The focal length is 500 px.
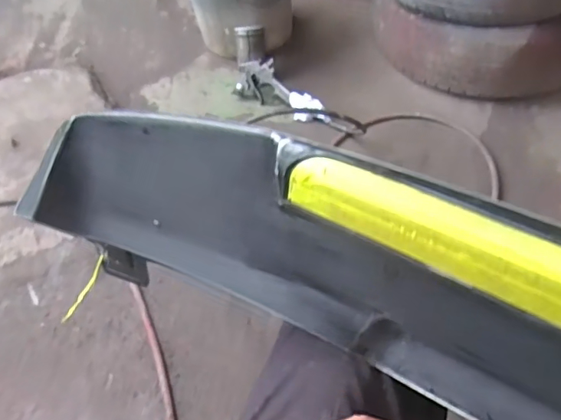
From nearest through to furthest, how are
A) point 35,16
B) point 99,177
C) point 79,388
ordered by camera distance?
point 99,177
point 79,388
point 35,16

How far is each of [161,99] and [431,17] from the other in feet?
2.307

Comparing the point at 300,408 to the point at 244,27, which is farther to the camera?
the point at 244,27

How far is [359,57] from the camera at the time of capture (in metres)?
1.325

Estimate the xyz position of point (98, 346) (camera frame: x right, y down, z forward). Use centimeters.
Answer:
(-32.4, 24.2, 89.4)

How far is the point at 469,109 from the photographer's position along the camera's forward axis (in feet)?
3.925

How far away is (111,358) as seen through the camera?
2.874 ft

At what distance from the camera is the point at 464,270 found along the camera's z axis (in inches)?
11.81

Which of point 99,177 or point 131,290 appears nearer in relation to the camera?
point 99,177

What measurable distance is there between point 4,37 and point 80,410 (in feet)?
4.118

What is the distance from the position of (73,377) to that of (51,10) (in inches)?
51.09

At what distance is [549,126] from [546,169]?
12.6 cm

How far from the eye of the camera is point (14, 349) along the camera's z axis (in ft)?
2.932

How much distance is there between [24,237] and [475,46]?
1.033 meters

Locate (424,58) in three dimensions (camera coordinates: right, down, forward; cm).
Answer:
(33.8, -35.4, 117.5)

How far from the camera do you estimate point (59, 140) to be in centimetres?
48.7

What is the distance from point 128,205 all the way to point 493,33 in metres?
0.928

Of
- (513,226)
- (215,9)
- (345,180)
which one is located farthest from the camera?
(215,9)

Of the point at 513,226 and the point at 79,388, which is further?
the point at 79,388

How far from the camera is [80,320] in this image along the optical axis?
92.4 centimetres

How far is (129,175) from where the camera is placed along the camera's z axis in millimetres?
460

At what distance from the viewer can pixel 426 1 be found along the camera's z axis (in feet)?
3.632

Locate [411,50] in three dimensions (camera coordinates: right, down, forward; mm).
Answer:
(313, -380, 1195)
